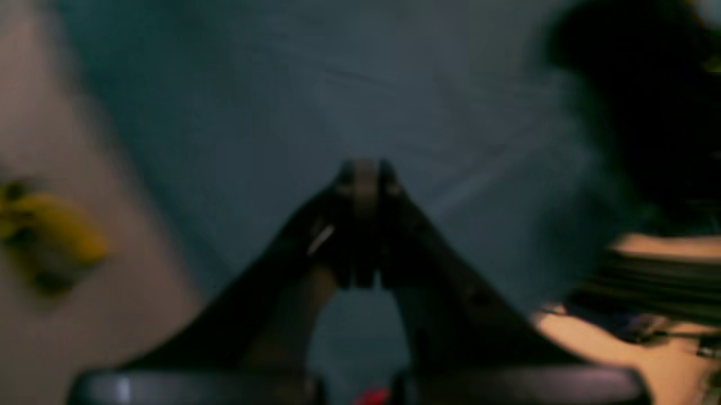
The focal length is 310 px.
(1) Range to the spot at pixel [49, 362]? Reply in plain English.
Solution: It's roughly 25.2 cm from the lens.
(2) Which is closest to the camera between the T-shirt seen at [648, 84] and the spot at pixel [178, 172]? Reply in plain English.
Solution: The closer one is the spot at pixel [178, 172].
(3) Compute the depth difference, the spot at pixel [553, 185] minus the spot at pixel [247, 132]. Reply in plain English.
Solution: It's 4.4 cm farther away.
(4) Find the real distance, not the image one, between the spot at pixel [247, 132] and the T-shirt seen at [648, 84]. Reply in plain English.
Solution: Somewhere around 45.2 cm.
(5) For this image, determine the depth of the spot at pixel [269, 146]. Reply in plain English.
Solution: I'd estimate 29.3 cm.
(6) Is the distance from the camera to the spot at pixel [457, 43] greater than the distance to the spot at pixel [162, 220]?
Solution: yes
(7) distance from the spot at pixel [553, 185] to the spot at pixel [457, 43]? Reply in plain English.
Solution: About 18.5 cm apart.
